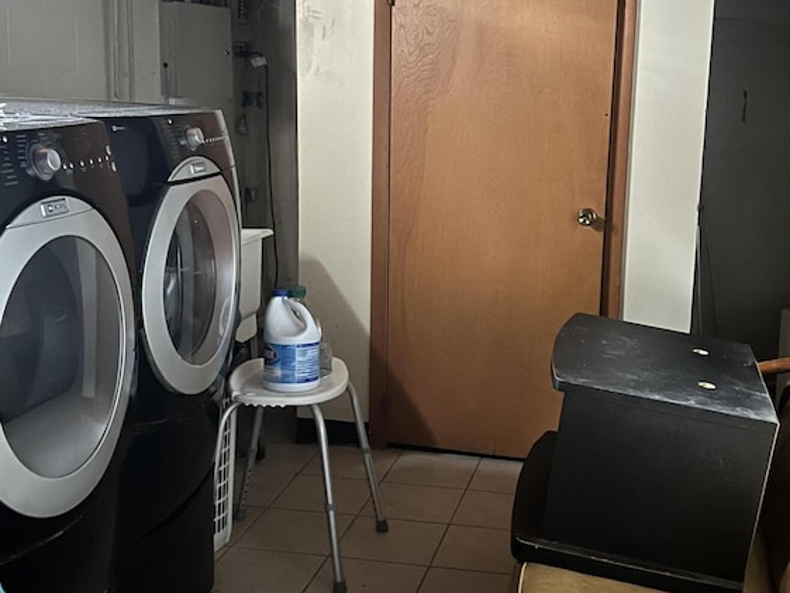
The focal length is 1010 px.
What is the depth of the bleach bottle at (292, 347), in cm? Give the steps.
Endpoints: (287, 290), (287, 392)
Actual size ≈ 28.1 cm
Size in pixels = 392 - 290 = 102 px
Depth = focal length * actual size / size in pixels = 1010 * 28.1 / 102 = 278.2 cm
